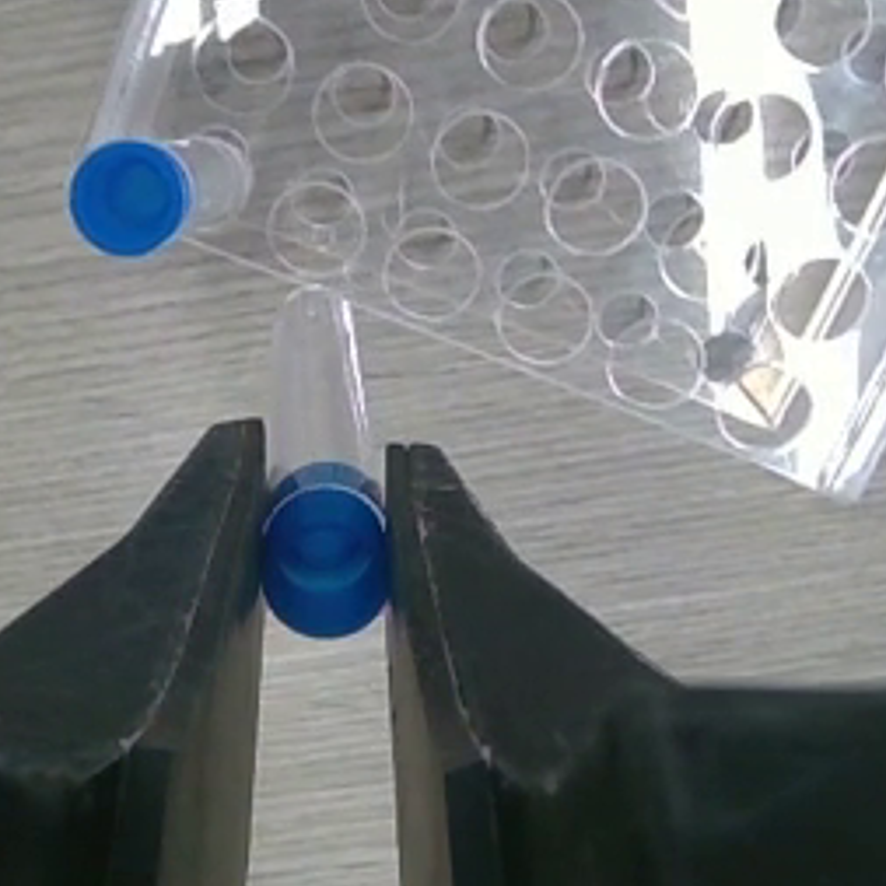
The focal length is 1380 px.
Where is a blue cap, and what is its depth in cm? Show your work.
Position in the image: (127, 187)
Opposite edges: (71, 197), (190, 197)
Size in pixels = 190 - 71 = 119 px
Actual size: about 1.4 cm
Distance from the camera = focal length * actual size / size in pixels = 1380 * 1.4 / 119 = 16.2 cm
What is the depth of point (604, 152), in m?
0.236
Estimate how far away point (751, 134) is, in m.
0.234
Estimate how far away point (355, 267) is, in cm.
24.2
